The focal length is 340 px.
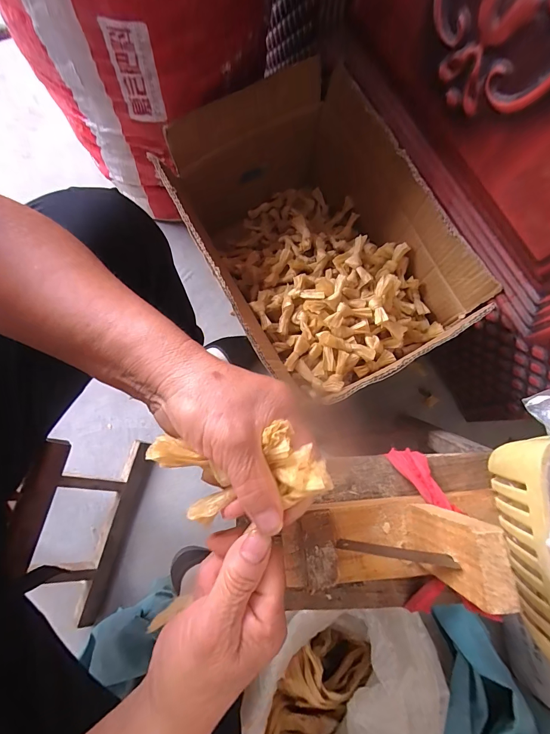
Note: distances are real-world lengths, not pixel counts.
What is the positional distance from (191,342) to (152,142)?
51.0cm

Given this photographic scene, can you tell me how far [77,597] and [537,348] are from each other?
813 mm

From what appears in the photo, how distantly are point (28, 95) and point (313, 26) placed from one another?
71.0 cm

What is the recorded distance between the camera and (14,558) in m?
0.363

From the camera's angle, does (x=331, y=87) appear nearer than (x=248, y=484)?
No

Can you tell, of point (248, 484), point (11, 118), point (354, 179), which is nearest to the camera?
point (248, 484)

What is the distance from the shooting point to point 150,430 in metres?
0.674

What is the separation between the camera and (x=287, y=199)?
724mm

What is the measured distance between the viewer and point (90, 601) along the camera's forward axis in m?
0.593

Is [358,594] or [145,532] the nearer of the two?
[358,594]

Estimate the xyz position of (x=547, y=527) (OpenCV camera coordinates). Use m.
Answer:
(0.171, 0.100, 0.215)

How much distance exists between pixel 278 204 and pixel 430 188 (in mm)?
340

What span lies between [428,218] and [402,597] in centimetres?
46.5

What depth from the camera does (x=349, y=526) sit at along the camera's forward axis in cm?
29.0

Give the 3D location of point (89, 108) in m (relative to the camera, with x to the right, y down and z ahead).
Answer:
(-0.278, -0.386, 0.515)

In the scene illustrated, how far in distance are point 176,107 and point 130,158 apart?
0.140 meters

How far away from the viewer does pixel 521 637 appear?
20.10 inches

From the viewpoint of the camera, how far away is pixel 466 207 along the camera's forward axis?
445mm

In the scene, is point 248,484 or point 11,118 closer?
point 248,484

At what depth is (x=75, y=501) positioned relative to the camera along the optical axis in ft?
2.151

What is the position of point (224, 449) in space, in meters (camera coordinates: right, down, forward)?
(-0.028, 0.045, 0.188)

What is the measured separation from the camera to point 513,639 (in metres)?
0.521

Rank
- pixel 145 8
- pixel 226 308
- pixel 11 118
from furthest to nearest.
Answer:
pixel 11 118 > pixel 226 308 > pixel 145 8
